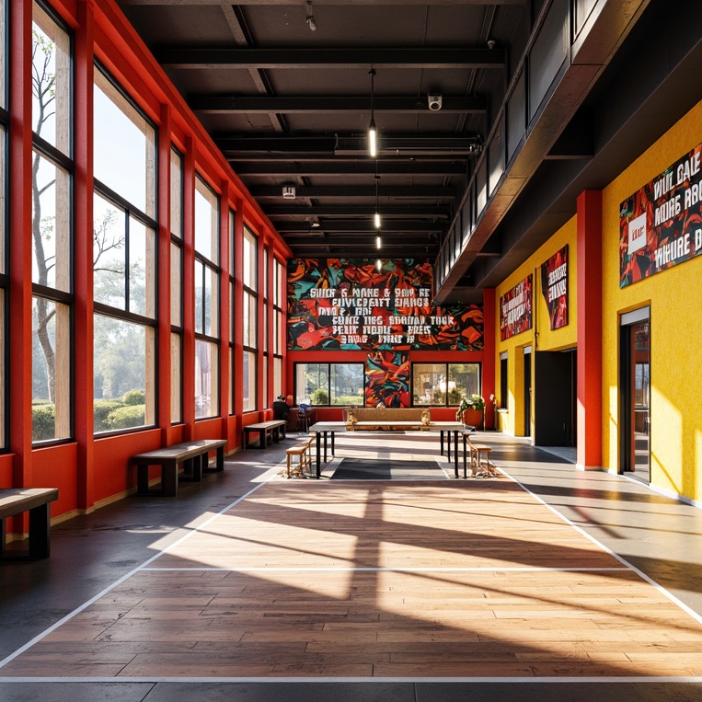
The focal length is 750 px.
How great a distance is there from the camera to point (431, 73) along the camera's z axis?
1023 centimetres

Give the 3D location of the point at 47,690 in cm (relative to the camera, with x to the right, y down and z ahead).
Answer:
(-132, 148, 338)

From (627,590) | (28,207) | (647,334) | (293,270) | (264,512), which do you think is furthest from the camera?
(293,270)

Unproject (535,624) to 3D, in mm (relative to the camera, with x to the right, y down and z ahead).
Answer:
(1035, 1531, 4201)

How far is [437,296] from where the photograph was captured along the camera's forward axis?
71.9ft

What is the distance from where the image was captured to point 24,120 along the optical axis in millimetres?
6535

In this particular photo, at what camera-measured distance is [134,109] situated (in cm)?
972

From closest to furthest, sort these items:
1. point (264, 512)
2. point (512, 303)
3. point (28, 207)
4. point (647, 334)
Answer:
point (28, 207) < point (264, 512) < point (647, 334) < point (512, 303)

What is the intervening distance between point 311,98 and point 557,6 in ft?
17.5

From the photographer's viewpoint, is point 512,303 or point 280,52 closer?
point 280,52

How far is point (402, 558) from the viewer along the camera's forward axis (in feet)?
19.2

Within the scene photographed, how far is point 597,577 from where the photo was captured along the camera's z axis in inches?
203

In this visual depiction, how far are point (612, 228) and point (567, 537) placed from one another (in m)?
5.53

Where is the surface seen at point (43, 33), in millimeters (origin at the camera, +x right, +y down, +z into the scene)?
(-3025, -3132, 7393)

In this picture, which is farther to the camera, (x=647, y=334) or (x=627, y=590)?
(x=647, y=334)

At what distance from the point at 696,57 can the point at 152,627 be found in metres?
6.00

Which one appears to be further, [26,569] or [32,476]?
[32,476]

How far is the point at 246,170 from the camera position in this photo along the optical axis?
14805 mm

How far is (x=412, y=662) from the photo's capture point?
3643 mm

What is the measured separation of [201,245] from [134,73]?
14.3ft

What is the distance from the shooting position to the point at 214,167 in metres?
13.3

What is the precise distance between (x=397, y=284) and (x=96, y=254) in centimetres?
1598

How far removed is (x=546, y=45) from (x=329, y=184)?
981cm
